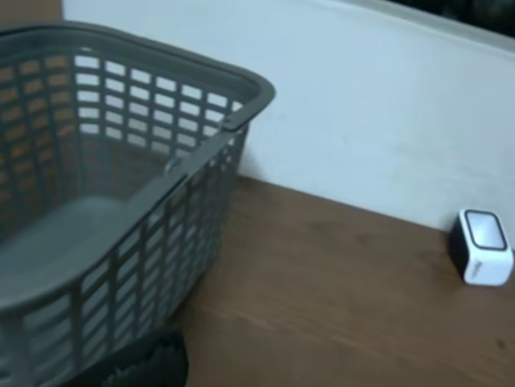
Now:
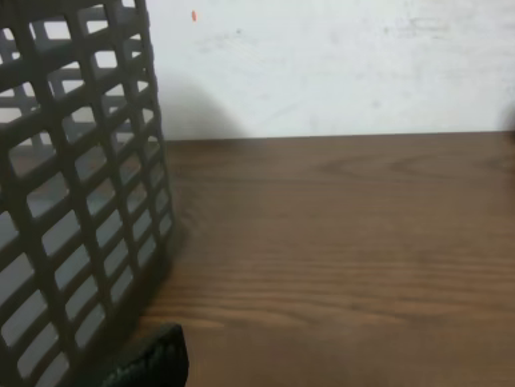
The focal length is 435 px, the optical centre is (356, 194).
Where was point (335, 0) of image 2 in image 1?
[353, 117]
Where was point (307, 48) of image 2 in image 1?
[325, 139]
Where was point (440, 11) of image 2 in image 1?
[420, 145]
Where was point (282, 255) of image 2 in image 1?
[272, 283]
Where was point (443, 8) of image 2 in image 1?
[422, 144]
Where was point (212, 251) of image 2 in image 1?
[231, 268]
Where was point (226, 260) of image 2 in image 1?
[238, 277]
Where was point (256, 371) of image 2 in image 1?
[246, 351]
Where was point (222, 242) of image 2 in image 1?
[237, 263]
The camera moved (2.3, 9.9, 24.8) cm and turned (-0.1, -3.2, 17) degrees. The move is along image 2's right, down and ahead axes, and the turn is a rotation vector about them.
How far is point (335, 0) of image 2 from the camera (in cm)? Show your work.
In image 1: (353, 117)
Lens distortion: small
With the camera's turn undone = (353, 117) rotated by (0.1, 3.2, -17) degrees = (354, 117)
Parallax in y = 117 − 0 = 117 px
Pixels from centre = 117 − 194 = -77 px
Depth = (focal length × move down − pixels from centre × move ahead) / parallax = (435 × 9.9 − (-77) × 24.8) / 117 = (4306.5 − (-1909.6)) / 117 = 6216.1 / 117 = 53.1 cm
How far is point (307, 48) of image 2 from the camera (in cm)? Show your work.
In image 1: (325, 139)
Lens distortion: small
With the camera's turn undone = (325, 139) rotated by (0.1, 3.2, -17) degrees = (334, 146)
Parallax in y = 146 − 48 = 98 px
Pixels from centre = 146 − 194 = -48 px
Depth = (focal length × move down − pixels from centre × move ahead) / parallax = (435 × 9.9 − (-48) × 24.8) / 98 = (4306.5 − (-1190.4)) / 98 = 5496.9 / 98 = 56.1 cm
